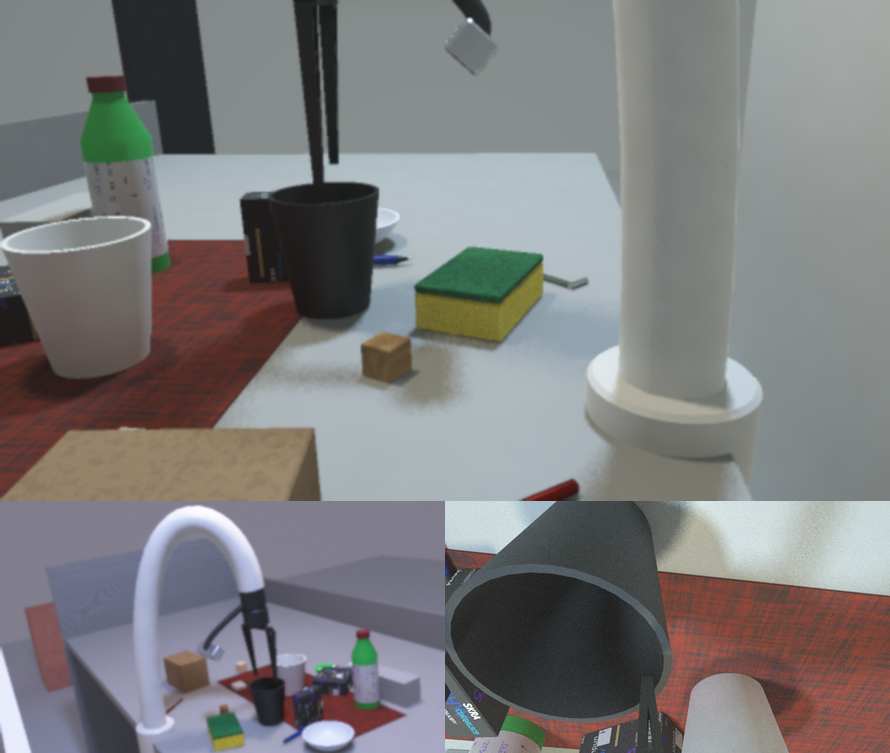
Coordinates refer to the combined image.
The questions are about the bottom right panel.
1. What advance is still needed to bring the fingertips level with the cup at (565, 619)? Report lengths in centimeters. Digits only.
6.7
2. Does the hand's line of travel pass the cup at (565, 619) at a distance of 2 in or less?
Yep.
